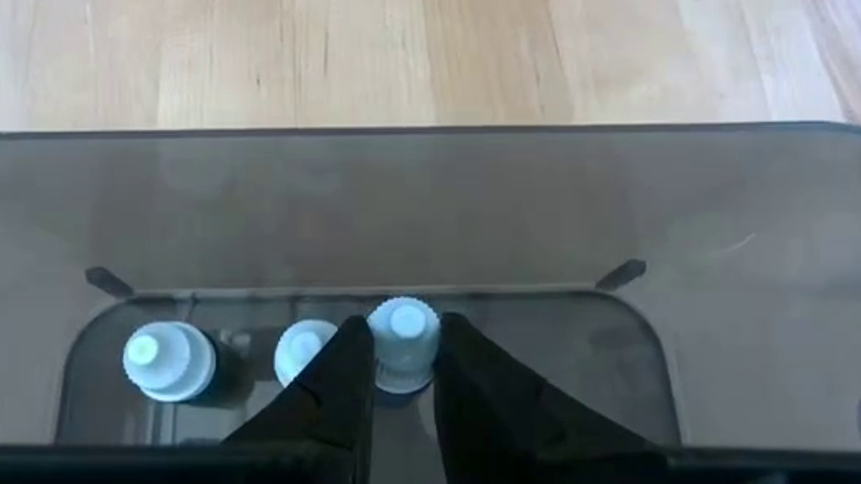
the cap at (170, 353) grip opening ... 19 mm
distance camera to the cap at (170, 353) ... 117 mm
